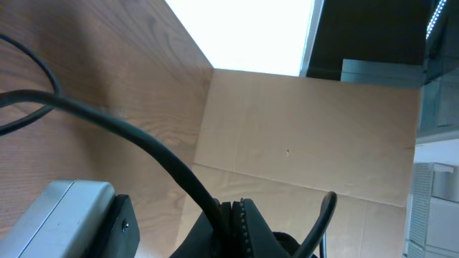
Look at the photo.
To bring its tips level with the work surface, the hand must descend 333 mm.
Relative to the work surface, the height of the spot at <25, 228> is 273 mm.
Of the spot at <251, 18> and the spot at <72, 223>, the spot at <251, 18> is lower.
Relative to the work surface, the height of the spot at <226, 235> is 338 mm.
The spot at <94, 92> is 0 mm above the work surface.
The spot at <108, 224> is 292 mm above the work surface.
